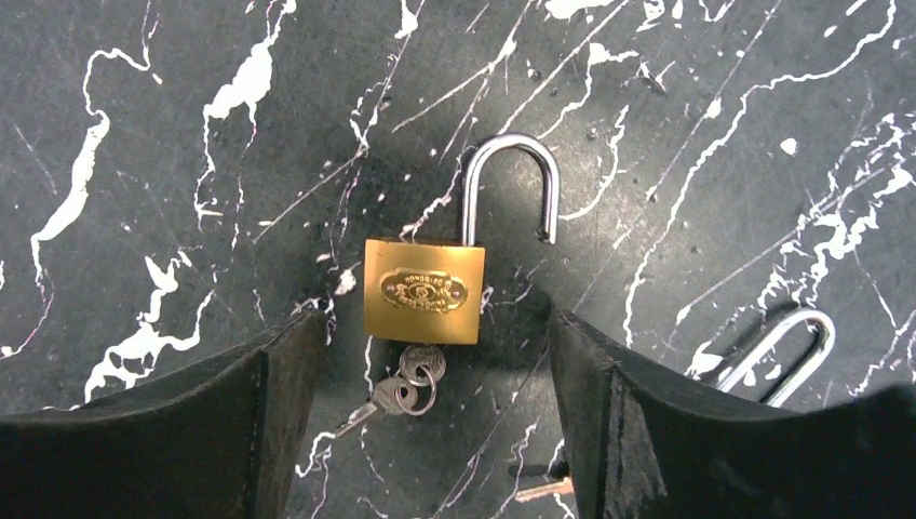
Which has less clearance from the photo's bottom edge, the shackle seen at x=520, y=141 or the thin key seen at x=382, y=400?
the thin key

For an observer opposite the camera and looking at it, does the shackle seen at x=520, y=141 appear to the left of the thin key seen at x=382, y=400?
yes

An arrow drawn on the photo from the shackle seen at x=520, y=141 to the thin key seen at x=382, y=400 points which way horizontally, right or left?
left

